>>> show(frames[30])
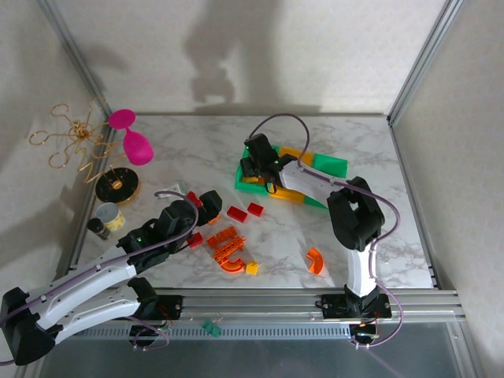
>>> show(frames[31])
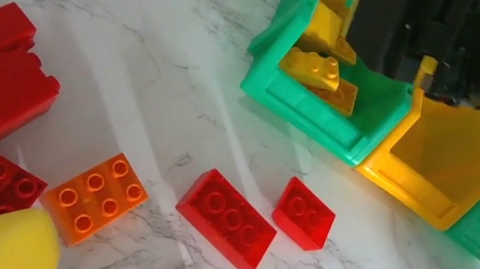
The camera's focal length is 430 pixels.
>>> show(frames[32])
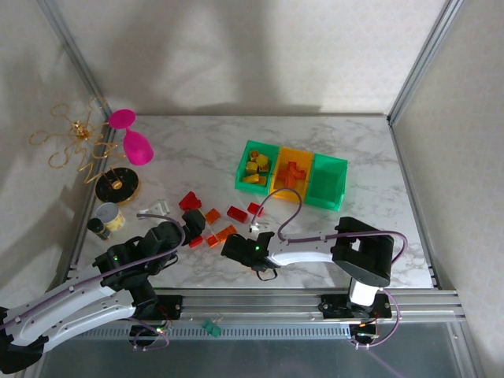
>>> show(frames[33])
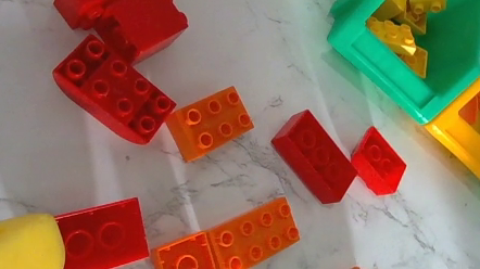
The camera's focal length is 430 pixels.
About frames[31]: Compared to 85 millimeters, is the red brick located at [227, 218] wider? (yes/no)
no
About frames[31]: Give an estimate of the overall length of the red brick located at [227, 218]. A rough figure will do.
My estimate is 67 millimeters.
